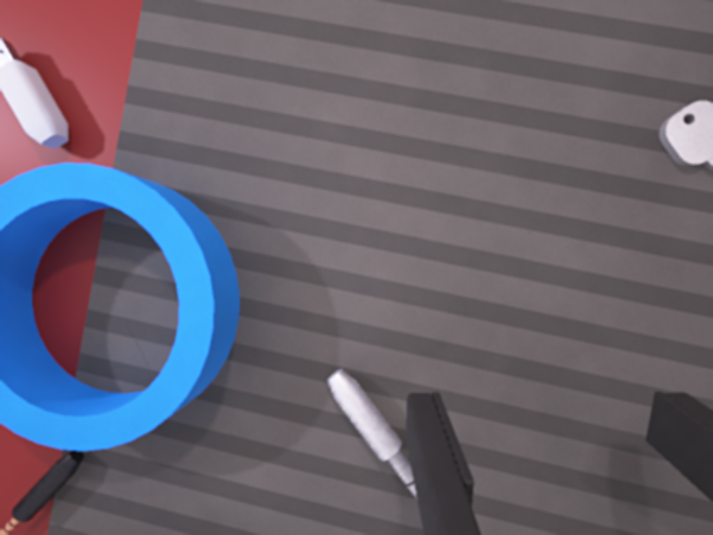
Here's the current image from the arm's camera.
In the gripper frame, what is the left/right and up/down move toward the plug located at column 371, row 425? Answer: 51 mm to the left, 18 mm down
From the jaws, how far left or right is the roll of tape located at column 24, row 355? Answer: 185 mm to the left
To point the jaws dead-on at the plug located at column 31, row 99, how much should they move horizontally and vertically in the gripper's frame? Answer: 179 mm to the left, 98 mm up
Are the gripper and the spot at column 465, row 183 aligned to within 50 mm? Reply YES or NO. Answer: NO
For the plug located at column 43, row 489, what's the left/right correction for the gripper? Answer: 179 mm to the left
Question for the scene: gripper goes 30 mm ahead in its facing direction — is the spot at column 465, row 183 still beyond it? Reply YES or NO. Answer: YES
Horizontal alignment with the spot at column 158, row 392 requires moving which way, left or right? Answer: left
